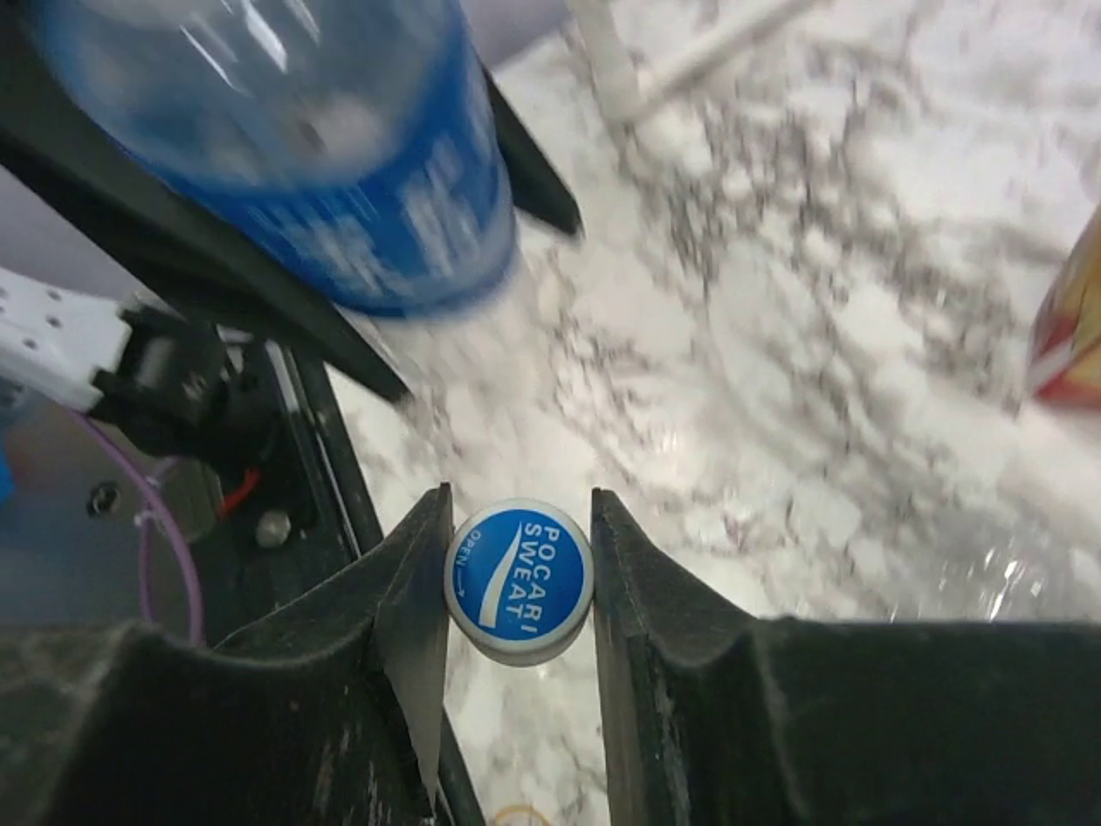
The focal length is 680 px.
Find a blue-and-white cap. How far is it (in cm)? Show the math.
Pixel: (518, 575)
Edge pixels: (518, 499), (518, 665)
Size in pixels = 665 − 499 = 166 px
Physical size ≈ 3.1 cm
Distance from the camera = focal length × physical size ÷ size in pixels = 680 × 3.1 ÷ 166 = 12.7 cm
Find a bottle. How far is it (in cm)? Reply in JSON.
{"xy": [327, 124], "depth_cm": 8.8}
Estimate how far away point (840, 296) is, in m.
0.446
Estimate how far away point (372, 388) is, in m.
0.148
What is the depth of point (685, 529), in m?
0.414
